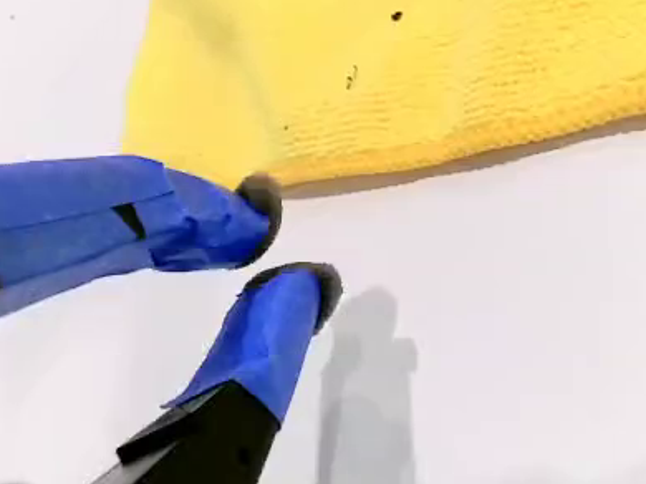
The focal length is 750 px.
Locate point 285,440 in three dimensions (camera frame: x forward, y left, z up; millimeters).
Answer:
(179, 9, -46)

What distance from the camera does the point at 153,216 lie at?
0.11 m

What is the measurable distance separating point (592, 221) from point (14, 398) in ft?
0.77

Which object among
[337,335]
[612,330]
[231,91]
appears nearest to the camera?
[612,330]

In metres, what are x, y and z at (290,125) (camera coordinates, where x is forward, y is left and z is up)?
(0.203, 0.009, 0.032)

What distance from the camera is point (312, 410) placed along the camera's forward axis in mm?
175

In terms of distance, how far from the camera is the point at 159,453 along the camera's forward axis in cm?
9.1

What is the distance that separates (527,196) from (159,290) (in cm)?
13.2

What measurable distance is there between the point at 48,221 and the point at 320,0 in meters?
0.14

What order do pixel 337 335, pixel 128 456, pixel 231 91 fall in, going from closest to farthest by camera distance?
pixel 128 456
pixel 337 335
pixel 231 91

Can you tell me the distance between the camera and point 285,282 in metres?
0.13

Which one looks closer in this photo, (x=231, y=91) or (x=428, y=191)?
(x=428, y=191)

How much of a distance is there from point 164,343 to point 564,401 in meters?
0.13

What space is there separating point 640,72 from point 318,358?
94mm

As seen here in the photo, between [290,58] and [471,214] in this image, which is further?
[290,58]

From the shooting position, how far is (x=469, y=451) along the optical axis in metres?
0.14

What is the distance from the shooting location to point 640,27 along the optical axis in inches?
5.12

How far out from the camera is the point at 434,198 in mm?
162

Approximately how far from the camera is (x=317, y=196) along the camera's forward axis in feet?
0.63

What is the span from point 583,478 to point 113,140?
0.22m

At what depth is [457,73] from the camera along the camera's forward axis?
162 mm

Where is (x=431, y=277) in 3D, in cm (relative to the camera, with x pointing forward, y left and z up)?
(15.8, -2.3, -0.8)
